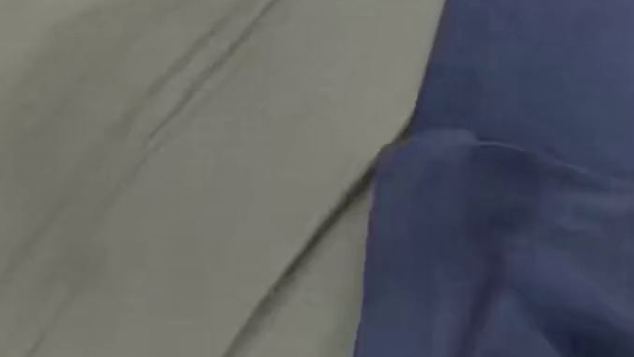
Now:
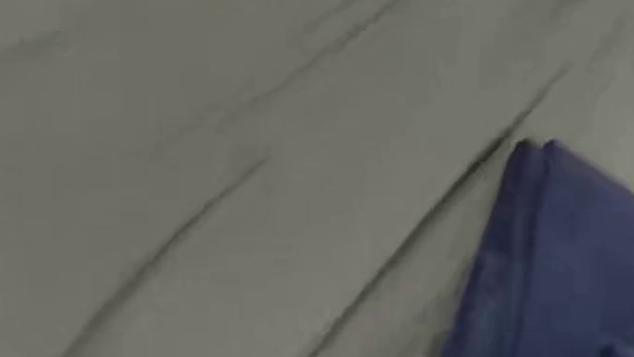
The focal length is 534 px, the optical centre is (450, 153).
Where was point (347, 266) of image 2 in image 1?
out of view
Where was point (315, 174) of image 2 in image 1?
[151, 260]
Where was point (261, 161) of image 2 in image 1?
[99, 257]
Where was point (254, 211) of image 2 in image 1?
[95, 313]
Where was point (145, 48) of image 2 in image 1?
out of view
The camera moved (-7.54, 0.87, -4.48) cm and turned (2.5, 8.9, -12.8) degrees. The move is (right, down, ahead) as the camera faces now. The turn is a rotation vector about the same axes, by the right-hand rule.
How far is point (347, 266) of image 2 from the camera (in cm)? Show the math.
Same point in image 1: out of view, so can't triangulate
Estimated depth ≈ 16.5 cm
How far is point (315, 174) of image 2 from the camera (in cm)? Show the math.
Same point in image 1: (151, 260)
Lens distortion: too large to triangulate
Estimated depth ≈ 17.5 cm
